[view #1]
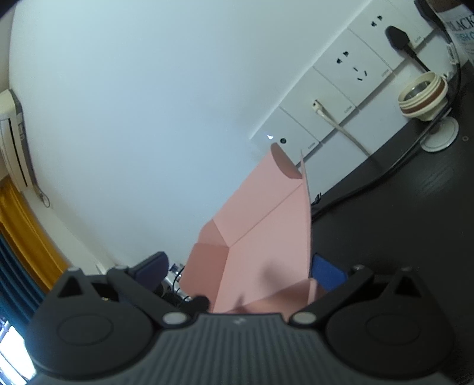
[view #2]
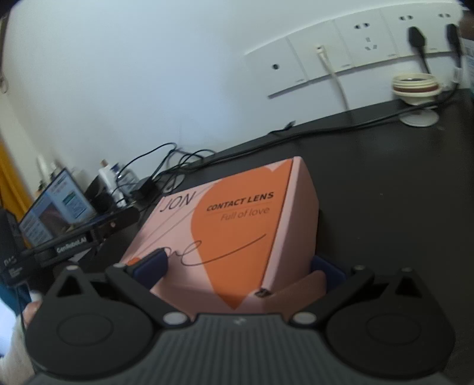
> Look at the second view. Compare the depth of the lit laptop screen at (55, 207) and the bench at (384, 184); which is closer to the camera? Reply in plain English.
Of the lit laptop screen at (55, 207) and the bench at (384, 184), nearest the camera position is the bench.
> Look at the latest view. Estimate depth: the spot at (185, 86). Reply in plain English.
The spot at (185, 86) has a depth from the camera of 41.8cm.
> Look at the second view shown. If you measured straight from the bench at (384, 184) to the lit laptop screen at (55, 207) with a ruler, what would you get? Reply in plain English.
The real-world distance between the bench at (384, 184) and the lit laptop screen at (55, 207) is approximately 86.6cm.
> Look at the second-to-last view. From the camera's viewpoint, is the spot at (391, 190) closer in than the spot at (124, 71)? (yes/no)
Yes
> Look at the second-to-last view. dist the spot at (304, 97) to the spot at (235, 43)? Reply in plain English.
The vector from the spot at (304, 97) to the spot at (235, 43) has a length of 14.2cm.
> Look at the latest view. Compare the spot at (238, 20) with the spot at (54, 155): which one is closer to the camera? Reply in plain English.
In the comparison between the spot at (238, 20) and the spot at (54, 155), the closer to the camera is the spot at (238, 20).
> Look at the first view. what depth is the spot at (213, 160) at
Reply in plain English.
The spot at (213, 160) appears at a camera distance of 44.3cm.
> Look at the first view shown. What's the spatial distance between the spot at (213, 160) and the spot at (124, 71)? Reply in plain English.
From the spot at (213, 160) to the spot at (124, 71) it is 29.7cm.
